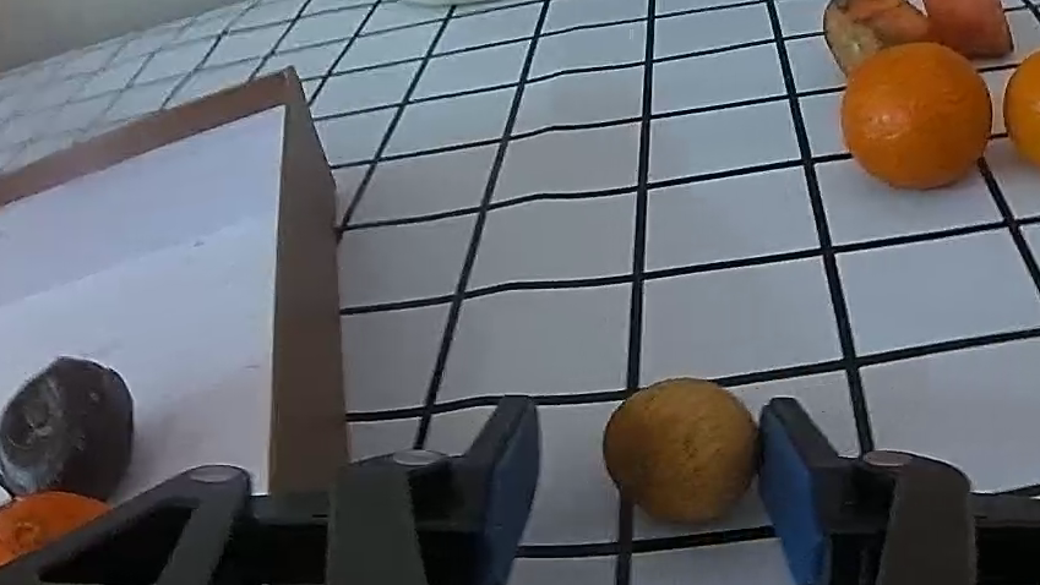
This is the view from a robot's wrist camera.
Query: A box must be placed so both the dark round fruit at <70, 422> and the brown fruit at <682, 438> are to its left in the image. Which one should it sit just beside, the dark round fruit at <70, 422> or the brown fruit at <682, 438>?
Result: the brown fruit
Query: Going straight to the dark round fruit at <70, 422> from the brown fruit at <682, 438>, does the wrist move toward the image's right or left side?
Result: left
